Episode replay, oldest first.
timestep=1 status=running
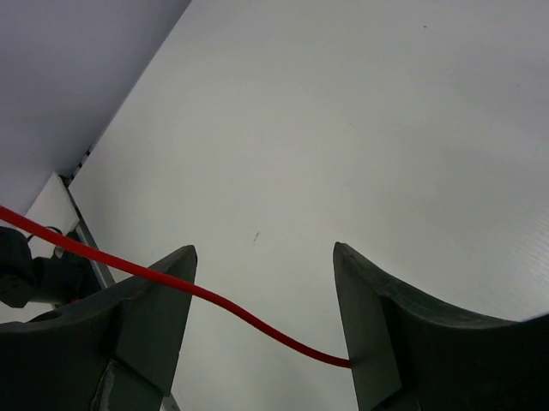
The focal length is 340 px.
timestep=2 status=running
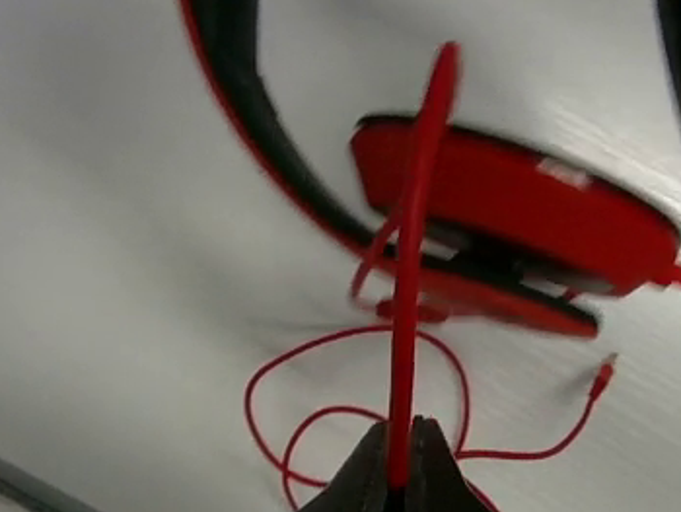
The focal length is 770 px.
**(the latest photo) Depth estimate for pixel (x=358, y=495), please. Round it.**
Roughly 10 cm

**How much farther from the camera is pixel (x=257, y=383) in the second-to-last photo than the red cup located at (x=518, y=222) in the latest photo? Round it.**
13 cm

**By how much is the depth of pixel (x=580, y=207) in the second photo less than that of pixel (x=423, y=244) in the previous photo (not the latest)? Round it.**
9 cm

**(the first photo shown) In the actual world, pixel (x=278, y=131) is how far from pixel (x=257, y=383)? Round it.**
Roughly 26 cm

